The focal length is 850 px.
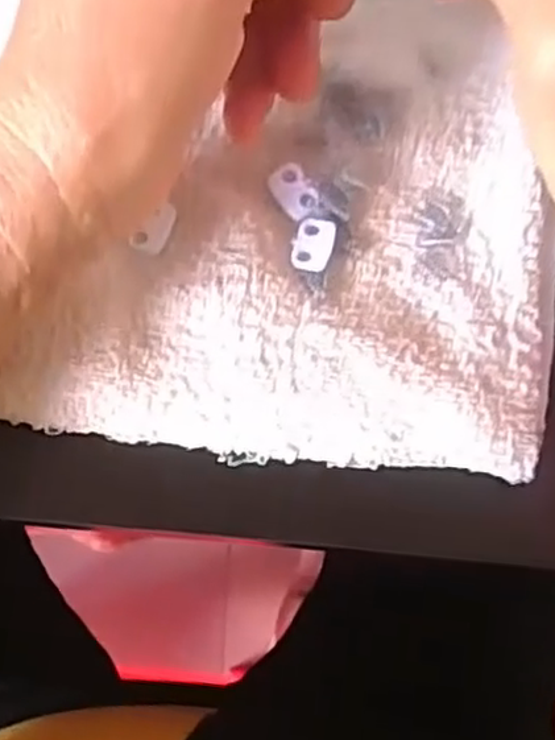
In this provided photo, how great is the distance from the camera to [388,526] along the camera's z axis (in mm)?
584

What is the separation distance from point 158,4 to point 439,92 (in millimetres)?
146

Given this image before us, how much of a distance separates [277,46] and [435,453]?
0.132m

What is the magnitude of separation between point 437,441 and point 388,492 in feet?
1.001

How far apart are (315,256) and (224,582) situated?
75.6 centimetres

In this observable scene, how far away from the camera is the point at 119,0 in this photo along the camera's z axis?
0.209 metres

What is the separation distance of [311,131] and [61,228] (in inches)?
4.72

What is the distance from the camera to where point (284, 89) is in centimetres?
27.6

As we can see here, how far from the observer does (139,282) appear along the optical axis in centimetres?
28.8

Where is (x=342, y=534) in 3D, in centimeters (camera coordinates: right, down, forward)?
(4.3, 11.7, 59.4)

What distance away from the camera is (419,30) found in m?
0.337

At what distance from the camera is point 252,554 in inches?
39.62

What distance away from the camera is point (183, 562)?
3.208 feet

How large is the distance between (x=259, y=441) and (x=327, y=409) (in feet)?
0.079

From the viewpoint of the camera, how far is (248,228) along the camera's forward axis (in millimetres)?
294

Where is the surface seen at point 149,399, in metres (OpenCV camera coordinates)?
(-0.042, 0.011, 0.275)

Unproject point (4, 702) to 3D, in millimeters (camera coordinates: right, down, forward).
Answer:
(-154, 188, 440)

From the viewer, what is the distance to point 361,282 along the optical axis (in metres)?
0.303
